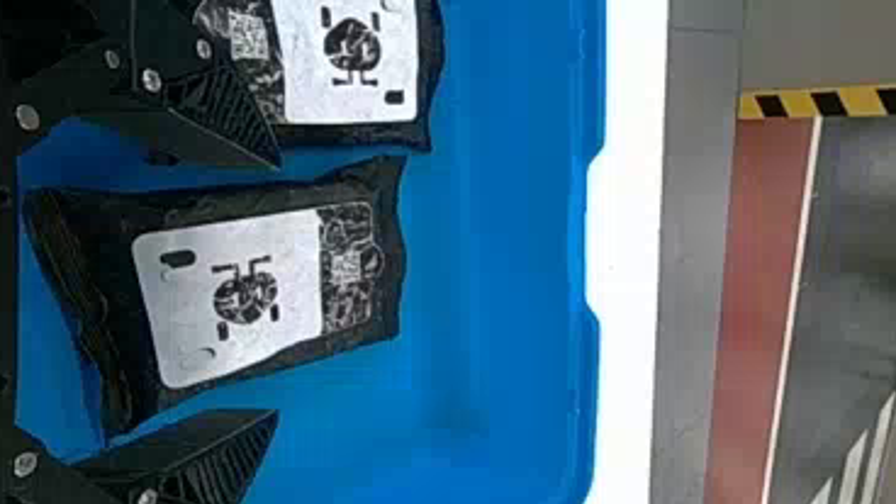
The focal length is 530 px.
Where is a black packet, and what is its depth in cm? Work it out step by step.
Location: (225, 283)
Edges: (66, 313), (401, 280)
Size in pixels = √((401 − 66)² + (313 − 280)²) = 337 px
Actual size ≈ 12.9 cm
Depth = focal length × actual size / size in pixels = 530 × 12.9 / 337 = 20.3 cm
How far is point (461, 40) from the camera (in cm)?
26.8
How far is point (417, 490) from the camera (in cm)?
29.7
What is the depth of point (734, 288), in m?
2.377
